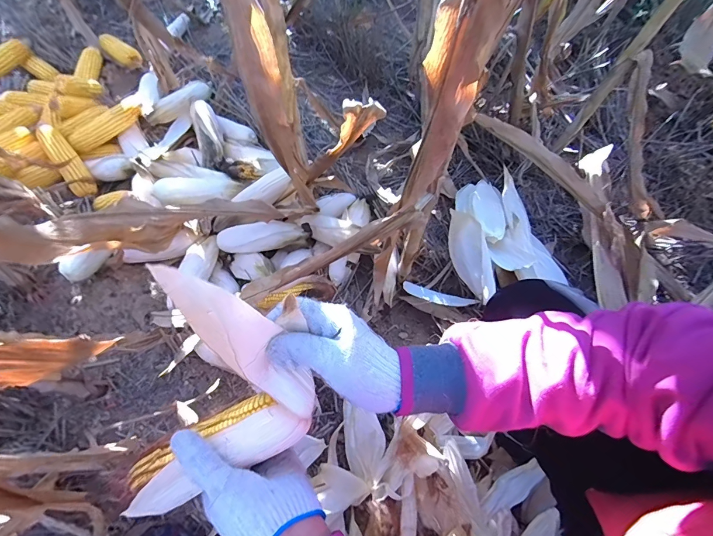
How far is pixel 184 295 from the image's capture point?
0.22 m

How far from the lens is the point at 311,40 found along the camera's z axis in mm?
1186

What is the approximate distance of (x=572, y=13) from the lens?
1042 mm

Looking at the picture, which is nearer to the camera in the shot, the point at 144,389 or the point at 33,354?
the point at 33,354

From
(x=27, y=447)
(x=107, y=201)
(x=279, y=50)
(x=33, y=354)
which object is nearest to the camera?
(x=33, y=354)

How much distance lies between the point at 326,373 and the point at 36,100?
1263 millimetres

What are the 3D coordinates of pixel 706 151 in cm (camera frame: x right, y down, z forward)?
(91.1, -30.3, 95.0)

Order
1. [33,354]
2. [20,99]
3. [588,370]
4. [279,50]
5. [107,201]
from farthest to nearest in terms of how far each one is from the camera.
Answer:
1. [20,99]
2. [107,201]
3. [279,50]
4. [33,354]
5. [588,370]

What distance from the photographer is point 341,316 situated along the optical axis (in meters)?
0.31

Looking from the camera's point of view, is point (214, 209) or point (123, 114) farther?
point (123, 114)

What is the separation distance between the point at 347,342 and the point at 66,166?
3.186 ft

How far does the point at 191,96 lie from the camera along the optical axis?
1.01 meters

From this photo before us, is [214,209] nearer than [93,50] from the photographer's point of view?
Yes

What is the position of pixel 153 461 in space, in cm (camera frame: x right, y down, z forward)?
(-19.2, 18.3, 34.5)

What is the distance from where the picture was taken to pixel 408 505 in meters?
0.61

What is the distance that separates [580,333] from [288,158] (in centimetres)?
47.1

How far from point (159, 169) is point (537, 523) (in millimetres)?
1016

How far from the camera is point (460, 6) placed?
299mm

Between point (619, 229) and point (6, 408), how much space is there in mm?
1221

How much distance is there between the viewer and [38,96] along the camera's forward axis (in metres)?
1.03

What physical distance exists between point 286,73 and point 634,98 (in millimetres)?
683

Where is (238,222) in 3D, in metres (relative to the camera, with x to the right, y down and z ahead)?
(-0.267, -0.102, 0.823)

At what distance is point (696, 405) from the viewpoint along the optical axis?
245 mm
